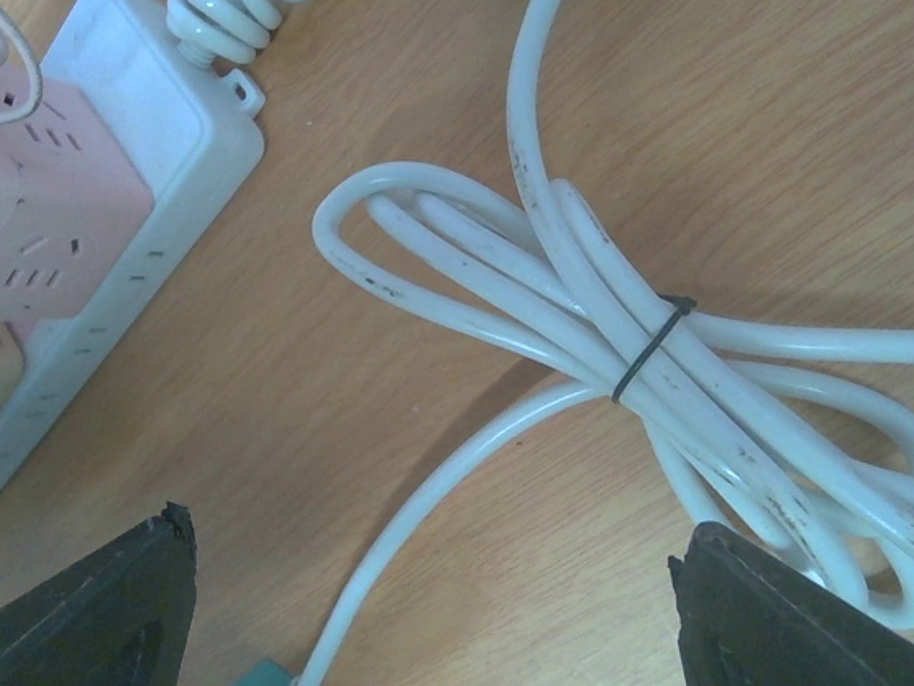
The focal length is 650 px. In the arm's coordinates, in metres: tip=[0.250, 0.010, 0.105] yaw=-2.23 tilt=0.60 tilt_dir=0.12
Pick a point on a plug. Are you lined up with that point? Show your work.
Plug: pixel (30, 207)
Spot straight below the gripper: (584, 435)
Error right in the image ~ -0.132 m
Error up in the image ~ 0.064 m
Image right, in the arm's axes = (cos(yaw), sin(yaw)) = (cos(-2.23), sin(-2.23)) = (-0.612, -0.790)
Image up, in the arm's axes = (-sin(yaw), cos(yaw)) = (0.790, -0.612)
Move = error right * image right + error up * image up = -0.132 * (-0.612, -0.790) + 0.064 * (0.790, -0.612) = (0.131, 0.065) m
New position = tip + move = (0.250, 0.010) + (0.131, 0.065) = (0.381, 0.075) m
Distance to move = sqrt(0.131**2 + 0.065**2) = 0.146 m
Lined up (within 0.02 m)? 0.146 >= 0.02, so no
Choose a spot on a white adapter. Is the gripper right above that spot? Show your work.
White adapter: pixel (179, 118)
Spot straight below the gripper: (584, 435)
Error right in the image ~ -0.116 m
Error up in the image ~ 0.095 m
Image right, in the arm's axes = (cos(yaw), sin(yaw)) = (cos(-2.23), sin(-2.23)) = (-0.612, -0.790)
Image up, in the arm's axes = (-sin(yaw), cos(yaw)) = (0.790, -0.612)
Move = error right * image right + error up * image up = -0.116 * (-0.612, -0.790) + 0.095 * (0.790, -0.612) = (0.146, 0.034) m
New position = tip + move = (0.250, 0.010) + (0.146, 0.034) = (0.396, 0.044) m
Distance to move = sqrt(0.146**2 + 0.034**2) = 0.150 m
Lined up (within 0.02 m)? 0.150 >= 0.02, so no
